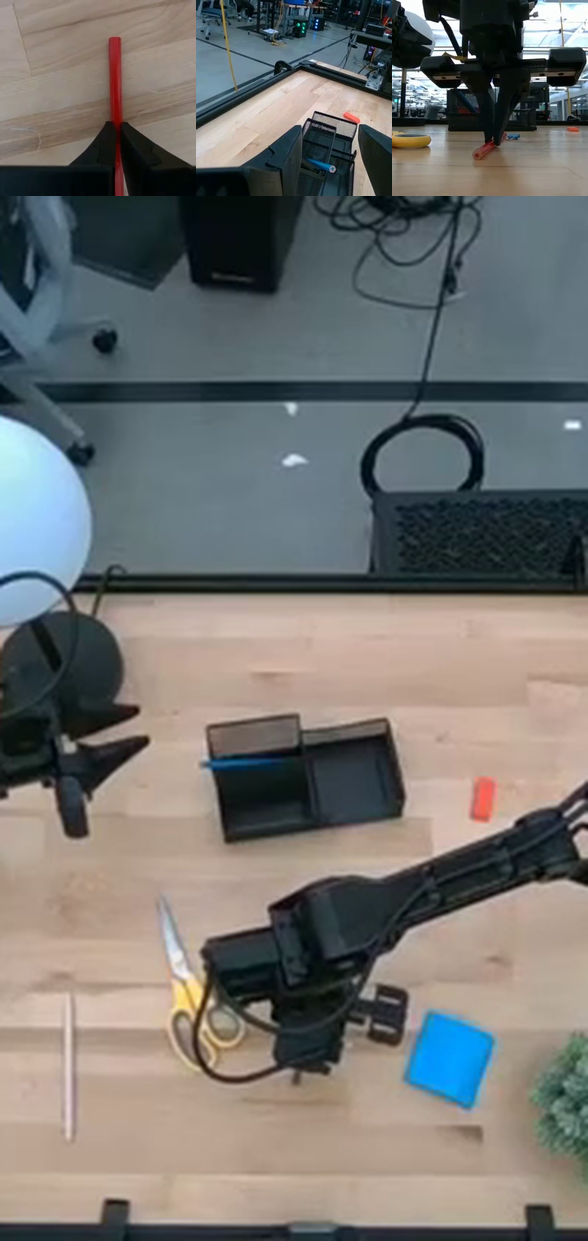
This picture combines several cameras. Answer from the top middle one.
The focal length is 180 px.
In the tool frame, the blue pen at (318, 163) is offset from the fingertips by 0.005 meters to the left, 0.094 meters down and 0.082 meters forward.
